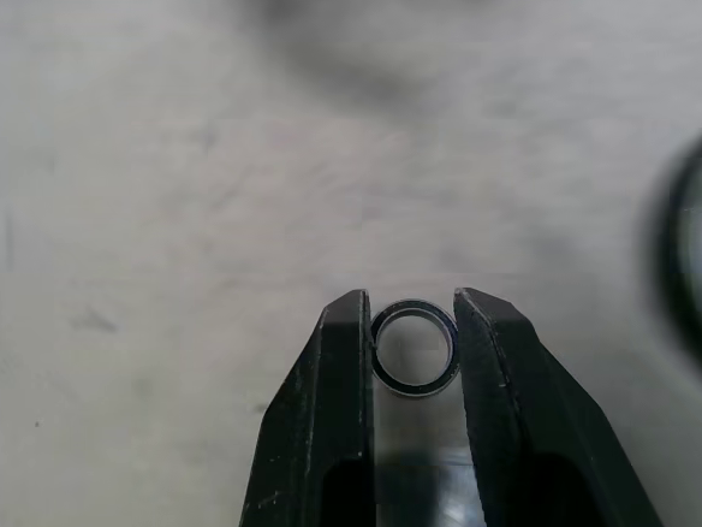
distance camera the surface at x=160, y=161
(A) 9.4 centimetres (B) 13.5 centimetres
(B)

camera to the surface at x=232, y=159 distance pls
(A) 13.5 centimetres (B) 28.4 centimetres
(A)

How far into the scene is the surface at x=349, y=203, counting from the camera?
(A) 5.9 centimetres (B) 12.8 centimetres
(B)

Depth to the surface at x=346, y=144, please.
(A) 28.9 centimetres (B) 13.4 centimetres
(B)

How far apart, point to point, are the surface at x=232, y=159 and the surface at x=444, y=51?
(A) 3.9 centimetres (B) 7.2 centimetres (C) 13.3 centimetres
(B)

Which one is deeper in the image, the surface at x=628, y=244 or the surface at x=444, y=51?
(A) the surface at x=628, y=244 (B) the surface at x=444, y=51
(B)

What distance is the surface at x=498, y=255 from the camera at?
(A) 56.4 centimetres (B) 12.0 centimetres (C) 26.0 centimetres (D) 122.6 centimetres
(B)

